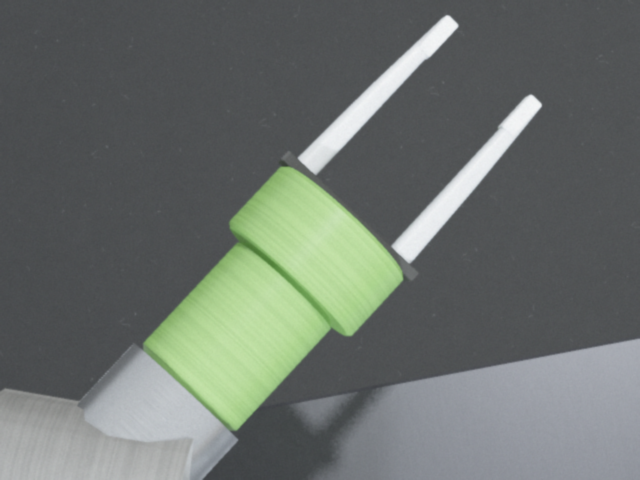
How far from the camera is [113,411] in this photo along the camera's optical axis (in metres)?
1.04

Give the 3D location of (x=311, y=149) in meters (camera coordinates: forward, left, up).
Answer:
(1.080, 0.004, 0.044)

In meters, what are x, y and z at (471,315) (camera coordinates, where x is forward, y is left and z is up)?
(2.026, -0.138, -0.069)

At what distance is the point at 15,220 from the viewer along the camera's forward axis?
2.06m

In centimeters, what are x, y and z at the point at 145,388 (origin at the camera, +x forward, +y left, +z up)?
(104.2, 8.2, -7.0)

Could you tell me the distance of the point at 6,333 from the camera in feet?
6.70

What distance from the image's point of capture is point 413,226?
108.5 cm

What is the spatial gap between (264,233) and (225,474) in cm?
30.0

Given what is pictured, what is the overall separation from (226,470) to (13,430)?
0.29 metres

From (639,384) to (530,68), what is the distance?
2.585ft

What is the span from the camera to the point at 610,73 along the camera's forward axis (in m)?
2.06

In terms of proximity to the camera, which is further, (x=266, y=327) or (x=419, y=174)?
(x=419, y=174)

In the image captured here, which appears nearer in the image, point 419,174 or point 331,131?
point 331,131

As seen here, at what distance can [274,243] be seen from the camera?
3.431ft

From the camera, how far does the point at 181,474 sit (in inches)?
40.37

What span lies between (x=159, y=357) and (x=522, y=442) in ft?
1.08

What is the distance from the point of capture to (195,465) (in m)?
1.05

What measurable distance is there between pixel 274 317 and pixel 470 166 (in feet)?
0.41

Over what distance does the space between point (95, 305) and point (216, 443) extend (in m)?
1.00

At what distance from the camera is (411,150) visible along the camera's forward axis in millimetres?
2052
